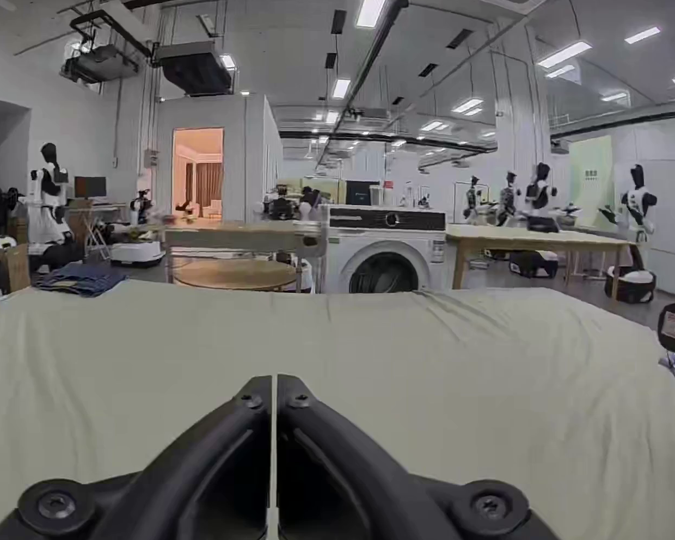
- the spot at pixel (x=68, y=334) distance from lens: 0.5 metres
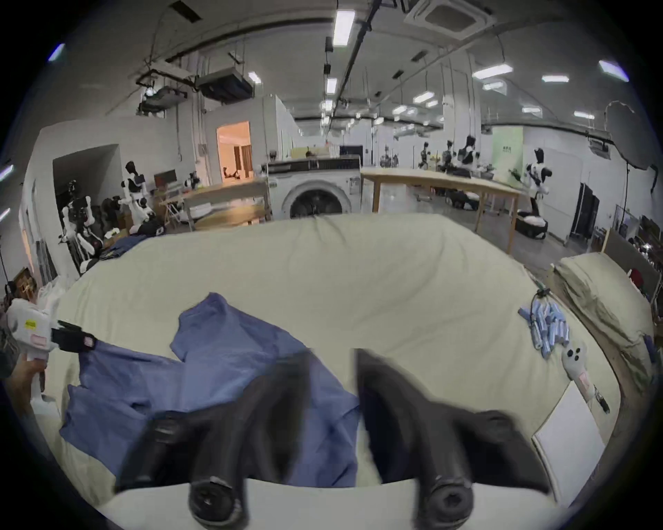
- the spot at pixel (x=388, y=290) distance from lens: 0.4 metres
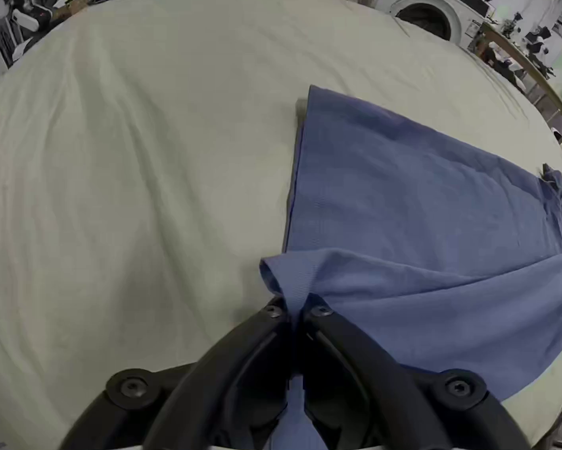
- the spot at pixel (x=288, y=65) distance from lens: 0.2 metres
